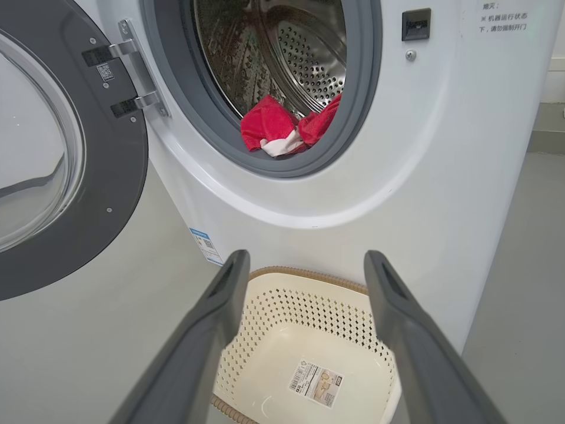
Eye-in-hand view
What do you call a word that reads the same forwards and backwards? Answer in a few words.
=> A palindrome
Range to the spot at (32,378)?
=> Relative to the camera, the spot at (32,378) sits at a depth of 0.633m.
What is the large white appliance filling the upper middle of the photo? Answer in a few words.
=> A washing machine
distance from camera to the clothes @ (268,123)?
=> Relative to the camera, the clothes @ (268,123) sit at a depth of 0.466m.
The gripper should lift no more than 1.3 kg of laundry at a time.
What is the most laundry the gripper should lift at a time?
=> It should lift no more than 1.3 kg at a time.
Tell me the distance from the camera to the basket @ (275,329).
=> From the viewpoint of this photo, the basket @ (275,329) is 0.564m away.
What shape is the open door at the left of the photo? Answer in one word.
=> Round
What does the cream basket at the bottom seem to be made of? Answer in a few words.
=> Plastic
